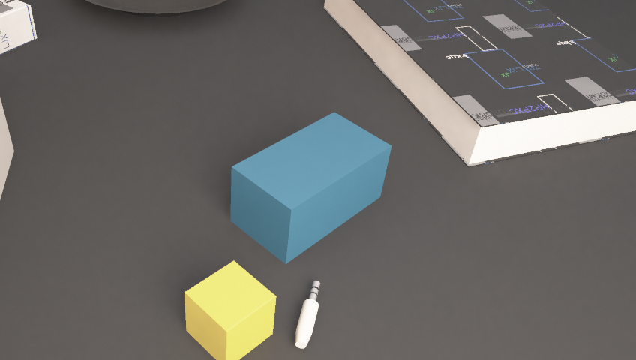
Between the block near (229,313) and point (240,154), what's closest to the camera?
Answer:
block near (229,313)
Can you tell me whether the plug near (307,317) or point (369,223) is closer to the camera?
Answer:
plug near (307,317)
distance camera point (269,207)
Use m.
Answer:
0.302
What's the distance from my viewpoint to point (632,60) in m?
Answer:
0.534
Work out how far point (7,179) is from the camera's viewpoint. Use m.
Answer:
0.340
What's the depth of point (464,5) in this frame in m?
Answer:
0.507
